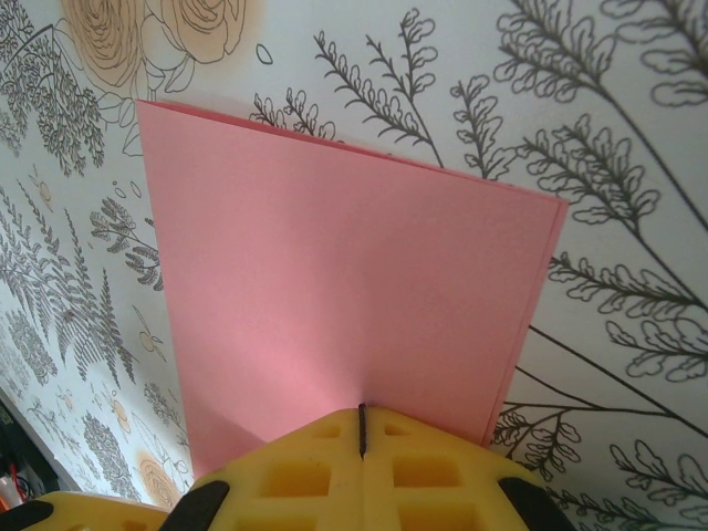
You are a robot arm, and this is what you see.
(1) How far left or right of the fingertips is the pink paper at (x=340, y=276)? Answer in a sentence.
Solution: The arm's lateral step to align the jaws with the pink paper is 4 millimetres to the left.
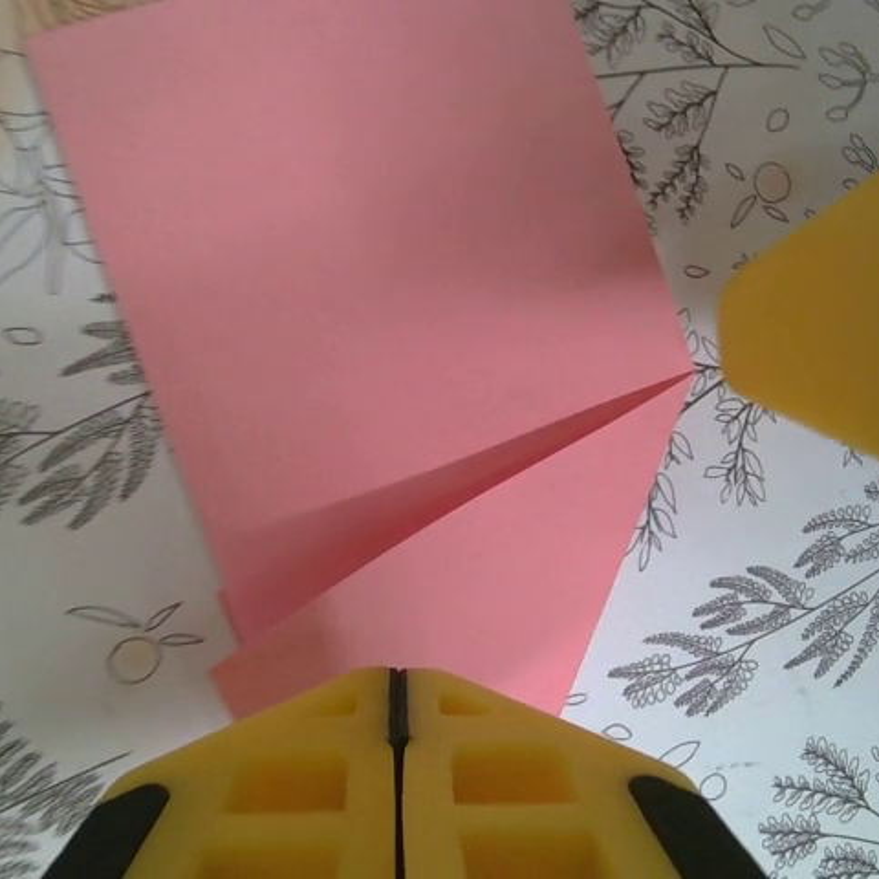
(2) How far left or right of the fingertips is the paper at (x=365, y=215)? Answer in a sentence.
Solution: The arm's lateral step to align the jaws with the paper at (x=365, y=215) is 6 millimetres to the left.
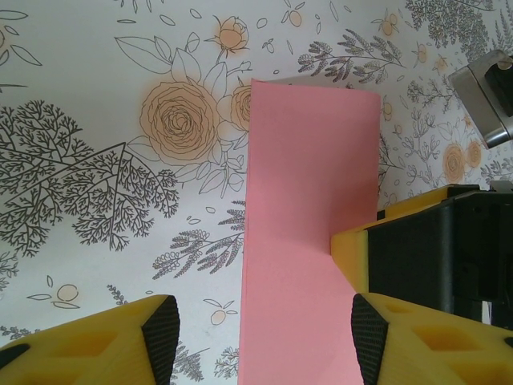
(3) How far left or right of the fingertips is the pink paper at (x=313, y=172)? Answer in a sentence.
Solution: The arm's lateral step to align the jaws with the pink paper is 30 millimetres to the right.
